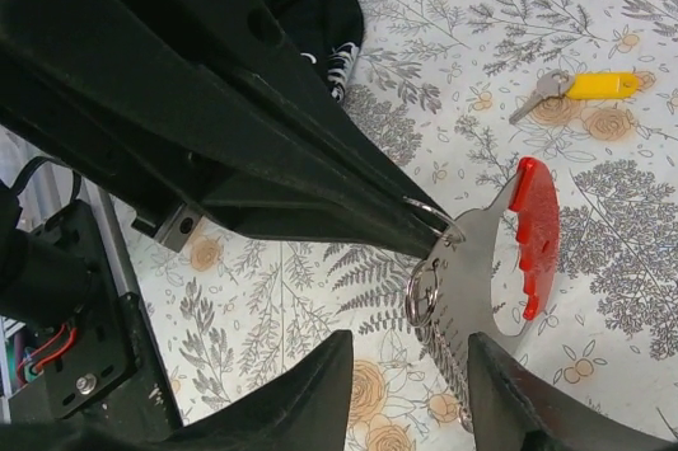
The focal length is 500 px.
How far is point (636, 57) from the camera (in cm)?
33.8
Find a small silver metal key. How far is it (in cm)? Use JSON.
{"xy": [552, 85], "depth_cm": 34.6}
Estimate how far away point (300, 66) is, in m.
0.132
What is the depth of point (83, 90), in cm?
10.2
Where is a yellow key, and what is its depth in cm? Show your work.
Position in the image: (603, 85)
Endpoints: (571, 86), (637, 86)
Size in the image = 637 − 571 = 66 px
Physical size ≈ 4.2 cm
Distance from the camera = focal length × physical size ÷ size in the image = 500 × 4.2 ÷ 66 = 31.8 cm
